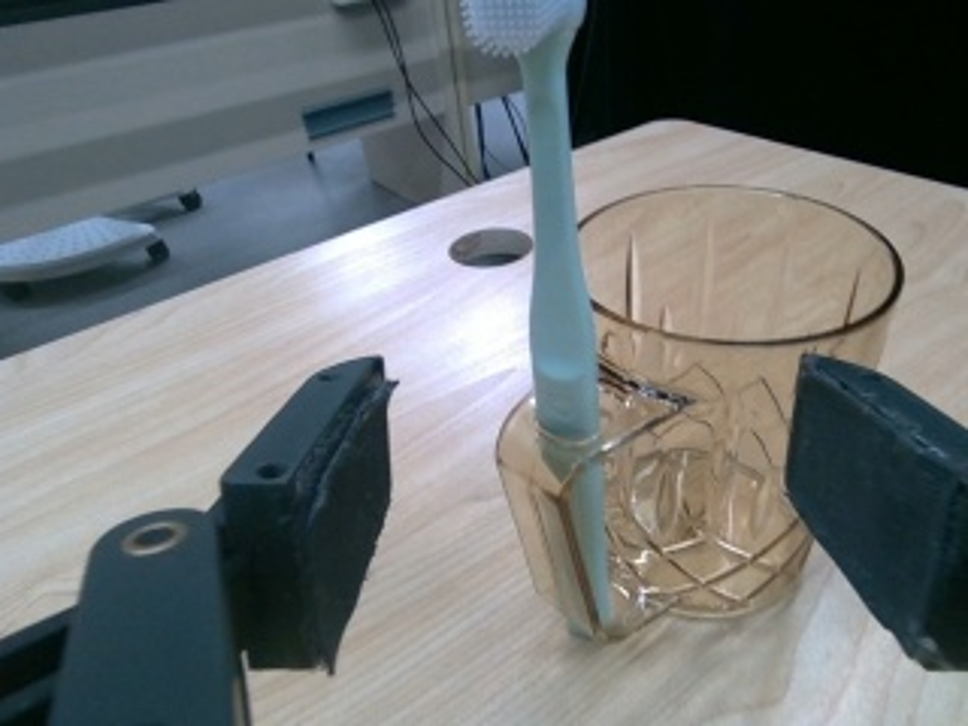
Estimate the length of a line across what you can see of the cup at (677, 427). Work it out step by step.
Physical span ≈ 13.0 cm
Edge pixels: (602, 636), (763, 193)
Span in pixels = sqrt((763 - 602)^2 + (636 - 193)^2) = 471 px
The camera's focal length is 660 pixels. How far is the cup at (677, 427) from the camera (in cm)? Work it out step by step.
Distance from the camera = focal length * physical span / span in pixels = 660 * 13.0 / 471 = 18.2 cm
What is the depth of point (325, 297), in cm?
35.4
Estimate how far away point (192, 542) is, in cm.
6.5
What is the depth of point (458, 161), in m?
1.640
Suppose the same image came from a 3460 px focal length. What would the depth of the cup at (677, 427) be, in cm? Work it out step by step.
Distance from the camera = focal length * physical span / span in pixels = 3460 * 13.0 / 471 = 95.5 cm
